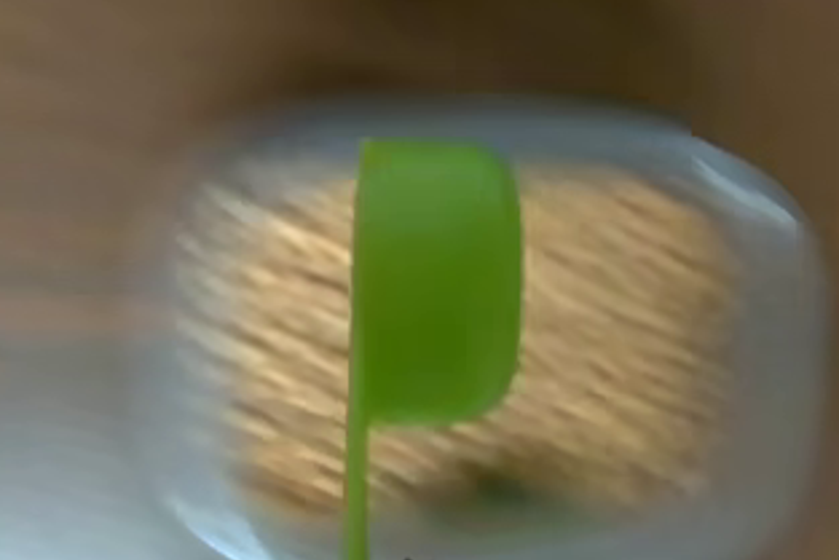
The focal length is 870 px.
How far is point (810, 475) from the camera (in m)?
0.308
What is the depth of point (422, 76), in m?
0.272
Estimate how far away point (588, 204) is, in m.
0.231
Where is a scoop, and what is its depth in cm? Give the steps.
Pixel: (435, 330)
Endpoints: (349, 400), (494, 406)
Apparent span = √((494 − 349)² + (406 − 400)²) = 145 px
Physical span ≈ 2.0 cm
Depth = focal length × physical span / apparent span = 870 × 2.0 / 145 = 12.0 cm
